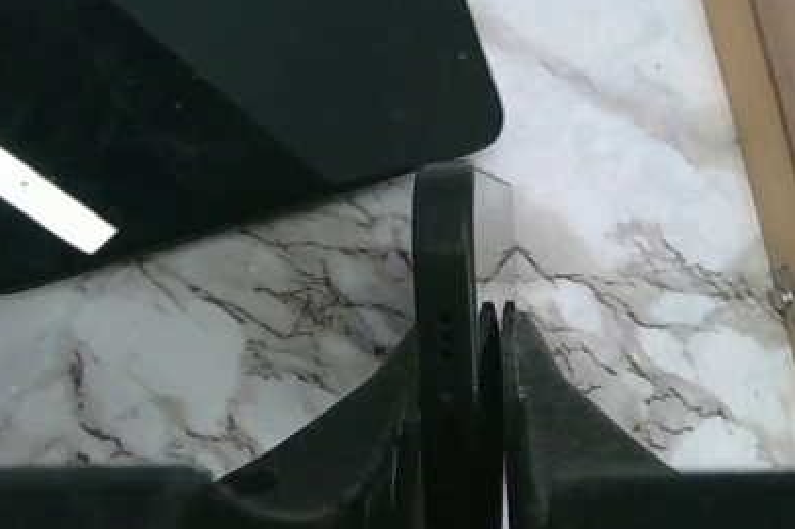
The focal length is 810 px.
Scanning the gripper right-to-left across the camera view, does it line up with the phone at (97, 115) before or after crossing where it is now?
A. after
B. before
A
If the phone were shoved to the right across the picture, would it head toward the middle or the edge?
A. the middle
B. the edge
A
